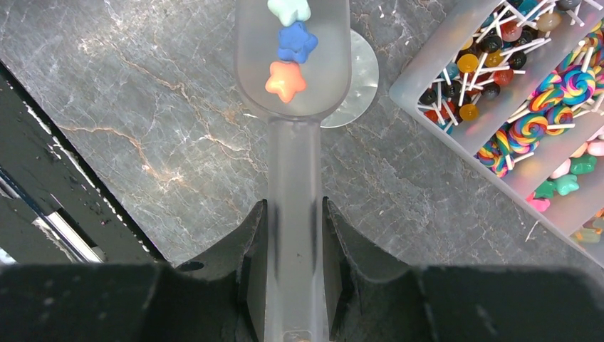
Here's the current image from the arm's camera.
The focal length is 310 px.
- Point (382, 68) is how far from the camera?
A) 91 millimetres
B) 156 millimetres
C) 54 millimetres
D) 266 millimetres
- D
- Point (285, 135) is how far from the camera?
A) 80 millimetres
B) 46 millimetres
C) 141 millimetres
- C
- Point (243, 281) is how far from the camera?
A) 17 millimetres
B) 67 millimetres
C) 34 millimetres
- B
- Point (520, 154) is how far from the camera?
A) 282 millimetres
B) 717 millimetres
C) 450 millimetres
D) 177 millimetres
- A
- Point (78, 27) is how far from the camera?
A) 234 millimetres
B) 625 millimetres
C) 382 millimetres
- A
